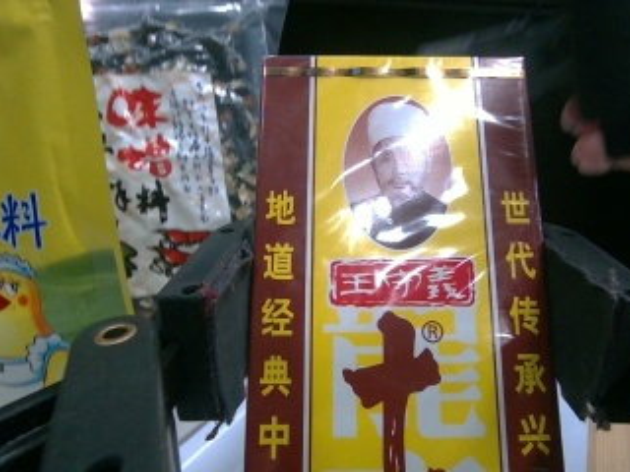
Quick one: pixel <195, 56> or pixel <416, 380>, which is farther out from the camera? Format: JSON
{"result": "pixel <195, 56>"}
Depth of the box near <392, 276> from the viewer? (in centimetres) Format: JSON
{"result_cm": 7.6}
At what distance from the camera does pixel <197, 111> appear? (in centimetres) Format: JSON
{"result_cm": 24.0}
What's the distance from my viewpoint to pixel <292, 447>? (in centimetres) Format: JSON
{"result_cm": 7.2}
